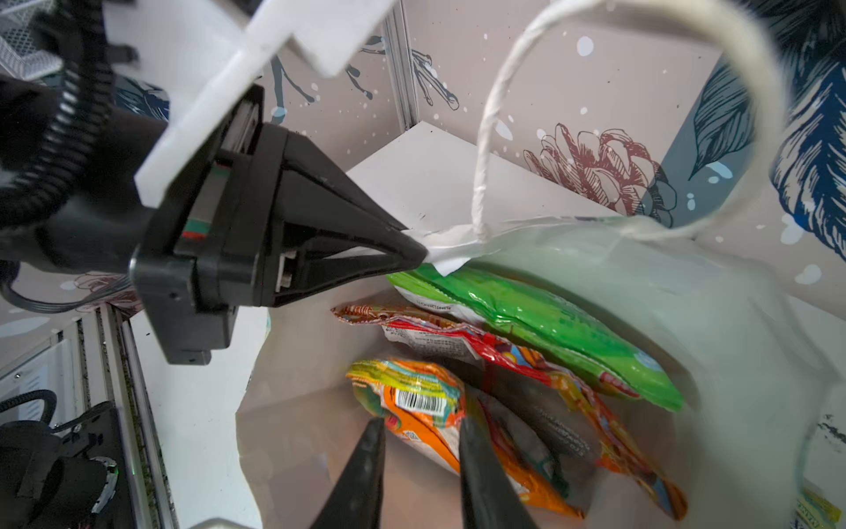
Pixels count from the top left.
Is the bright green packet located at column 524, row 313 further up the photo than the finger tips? Yes.
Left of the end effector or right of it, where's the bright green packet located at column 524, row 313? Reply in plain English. I'm going with right.
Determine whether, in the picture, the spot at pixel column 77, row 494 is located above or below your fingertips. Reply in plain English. The spot at pixel column 77, row 494 appears below the fingertips in the picture.
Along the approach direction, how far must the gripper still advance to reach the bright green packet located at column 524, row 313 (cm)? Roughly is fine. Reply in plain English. 8 centimeters along the approach axis.
